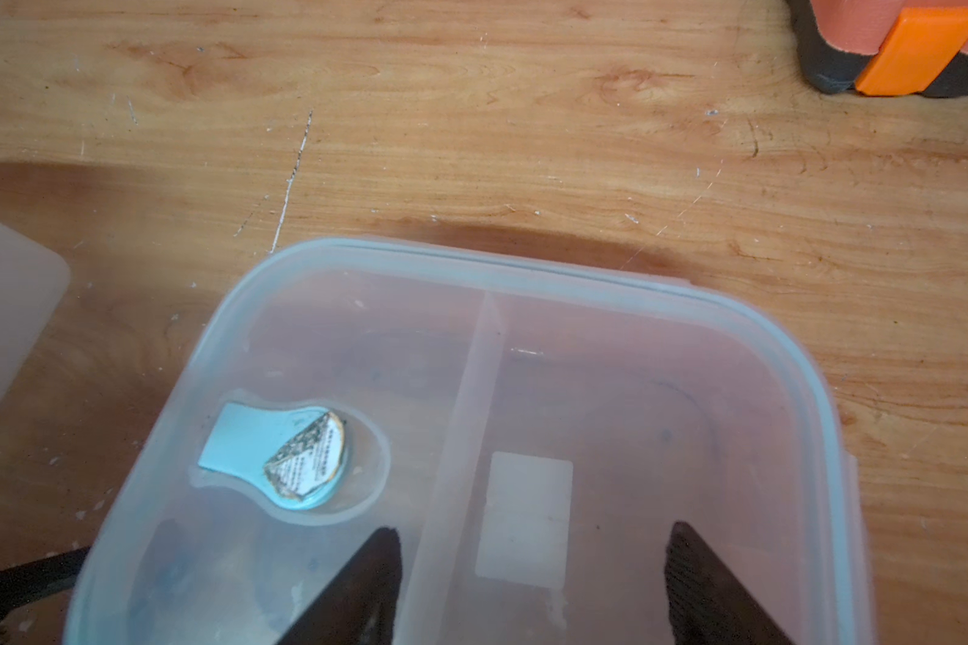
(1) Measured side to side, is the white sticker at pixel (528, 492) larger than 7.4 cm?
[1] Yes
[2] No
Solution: [2] No
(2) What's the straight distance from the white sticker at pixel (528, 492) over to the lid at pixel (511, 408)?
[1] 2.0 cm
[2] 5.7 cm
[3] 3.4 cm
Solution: [3] 3.4 cm
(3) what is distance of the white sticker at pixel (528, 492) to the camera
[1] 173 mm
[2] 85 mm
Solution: [1] 173 mm
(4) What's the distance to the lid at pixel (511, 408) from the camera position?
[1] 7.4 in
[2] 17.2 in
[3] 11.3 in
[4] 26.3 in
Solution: [1] 7.4 in
